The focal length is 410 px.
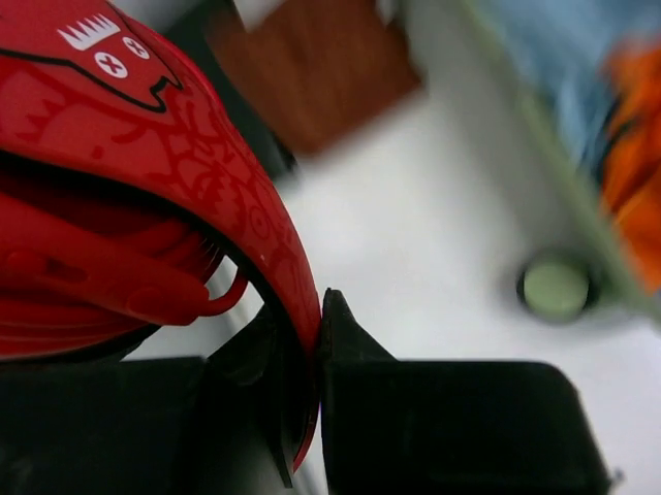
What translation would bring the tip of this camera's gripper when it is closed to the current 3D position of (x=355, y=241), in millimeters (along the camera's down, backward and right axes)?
(-25, -270, 29)

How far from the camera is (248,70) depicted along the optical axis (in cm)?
39.9

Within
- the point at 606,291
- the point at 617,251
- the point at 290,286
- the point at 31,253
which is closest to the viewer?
the point at 31,253

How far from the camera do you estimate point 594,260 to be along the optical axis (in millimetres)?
346

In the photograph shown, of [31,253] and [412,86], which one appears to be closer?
[31,253]

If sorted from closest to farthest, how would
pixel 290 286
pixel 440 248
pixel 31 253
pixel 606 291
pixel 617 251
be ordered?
pixel 31 253 → pixel 290 286 → pixel 617 251 → pixel 606 291 → pixel 440 248

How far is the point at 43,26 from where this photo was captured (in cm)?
7.0

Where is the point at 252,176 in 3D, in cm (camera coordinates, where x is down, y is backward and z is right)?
(-1.7, -9.4, -1.9)

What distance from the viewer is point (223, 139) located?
0.092m

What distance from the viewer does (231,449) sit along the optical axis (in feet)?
0.164

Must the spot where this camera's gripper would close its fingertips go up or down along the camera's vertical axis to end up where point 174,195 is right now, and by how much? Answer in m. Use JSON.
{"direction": "up", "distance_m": 0.027}

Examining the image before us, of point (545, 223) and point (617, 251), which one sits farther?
point (545, 223)

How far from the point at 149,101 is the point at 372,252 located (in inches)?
13.58

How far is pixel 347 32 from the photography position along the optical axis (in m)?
0.380

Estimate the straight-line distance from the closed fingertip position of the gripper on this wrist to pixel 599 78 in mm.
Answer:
239

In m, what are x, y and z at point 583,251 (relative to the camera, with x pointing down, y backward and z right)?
(0.003, -0.351, 0.218)

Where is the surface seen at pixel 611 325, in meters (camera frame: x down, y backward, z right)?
(0.067, -0.347, 0.240)

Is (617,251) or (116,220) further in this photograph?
(617,251)

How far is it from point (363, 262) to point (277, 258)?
33.2 centimetres

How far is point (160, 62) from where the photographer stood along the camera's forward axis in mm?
90

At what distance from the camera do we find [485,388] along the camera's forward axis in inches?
1.30

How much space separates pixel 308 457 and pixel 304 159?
32.5 cm

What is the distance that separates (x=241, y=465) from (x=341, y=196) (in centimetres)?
37.8

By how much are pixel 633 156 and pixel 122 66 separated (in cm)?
27.9

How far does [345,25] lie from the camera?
1.247 ft

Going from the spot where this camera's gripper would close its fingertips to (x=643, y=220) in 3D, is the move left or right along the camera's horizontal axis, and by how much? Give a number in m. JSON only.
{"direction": "right", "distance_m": 0.196}
